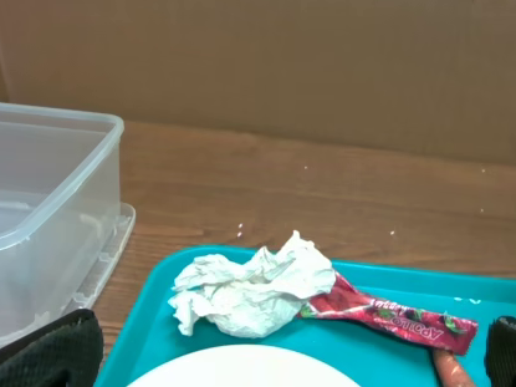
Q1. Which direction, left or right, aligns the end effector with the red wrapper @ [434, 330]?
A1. right

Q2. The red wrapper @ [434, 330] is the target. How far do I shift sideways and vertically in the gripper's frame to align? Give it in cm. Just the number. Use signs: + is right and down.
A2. (9.8, 14.2)

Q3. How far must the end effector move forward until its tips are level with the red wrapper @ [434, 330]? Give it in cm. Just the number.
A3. 14.1

